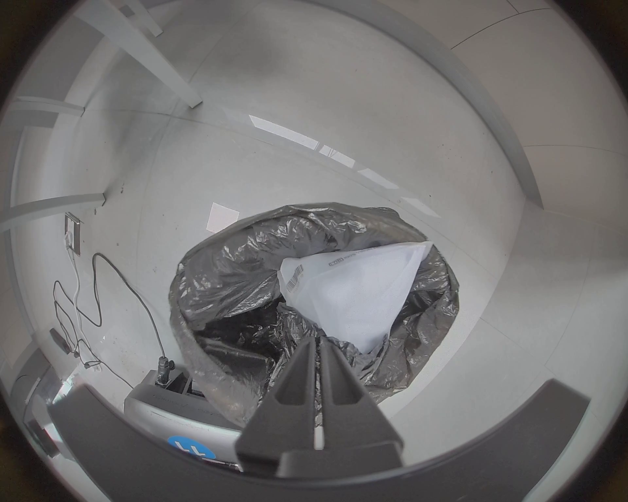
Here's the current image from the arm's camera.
In terms of distance to the camera, between pixel 377,186 and pixel 413,249 the larger belongs to pixel 377,186.
Pixel 225,280 is at a depth of 8.8cm.
Of the two, pixel 420,314 and pixel 389,119, the one nearest the camera is pixel 420,314.
